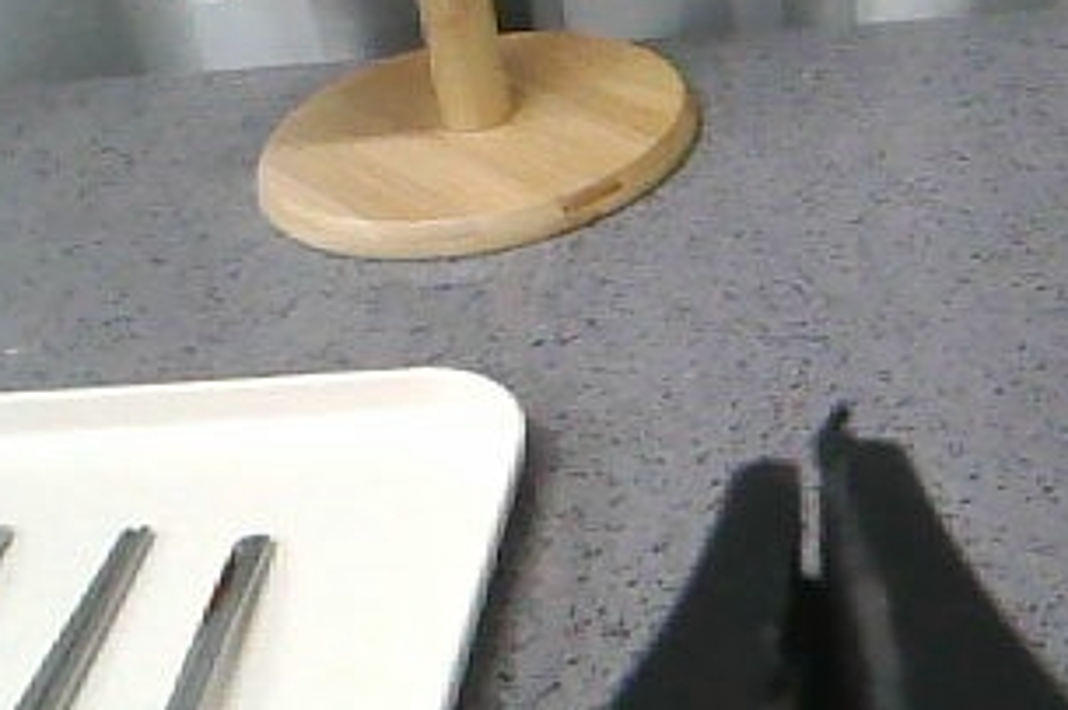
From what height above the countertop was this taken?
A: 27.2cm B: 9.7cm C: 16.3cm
A

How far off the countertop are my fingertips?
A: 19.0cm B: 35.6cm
A

